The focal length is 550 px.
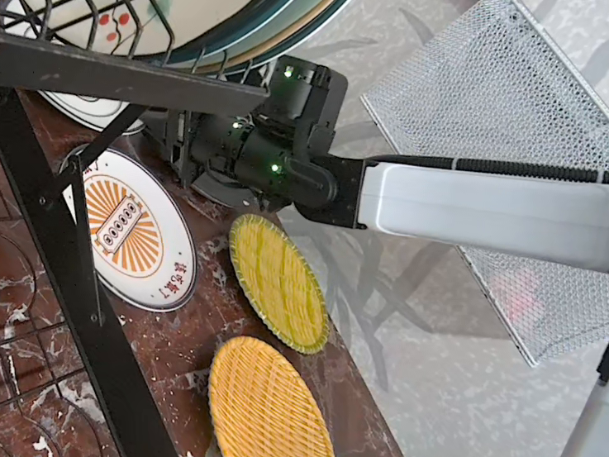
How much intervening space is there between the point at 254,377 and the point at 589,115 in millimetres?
458

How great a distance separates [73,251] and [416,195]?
281 millimetres

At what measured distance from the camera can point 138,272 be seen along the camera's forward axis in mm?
528

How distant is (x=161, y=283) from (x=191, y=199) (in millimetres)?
163

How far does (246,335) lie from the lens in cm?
64.3

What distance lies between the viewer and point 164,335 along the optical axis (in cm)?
52.4

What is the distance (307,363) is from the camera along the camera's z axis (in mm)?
726

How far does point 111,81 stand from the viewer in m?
0.193

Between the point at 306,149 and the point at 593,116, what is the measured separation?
0.352 m

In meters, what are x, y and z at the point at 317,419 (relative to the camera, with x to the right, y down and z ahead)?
(0.006, 0.192, 0.639)

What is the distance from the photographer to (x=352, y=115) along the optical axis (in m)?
0.888

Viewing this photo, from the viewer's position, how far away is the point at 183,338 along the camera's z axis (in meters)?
0.547

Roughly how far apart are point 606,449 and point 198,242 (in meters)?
0.390

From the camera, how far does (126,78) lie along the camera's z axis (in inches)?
7.81

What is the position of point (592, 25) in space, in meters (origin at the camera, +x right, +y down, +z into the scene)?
(0.305, -0.219, 0.774)

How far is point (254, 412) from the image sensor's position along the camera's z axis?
22.51 inches

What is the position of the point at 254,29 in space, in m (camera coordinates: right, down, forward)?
(-0.022, -0.078, 0.239)

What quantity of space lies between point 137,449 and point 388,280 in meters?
0.545
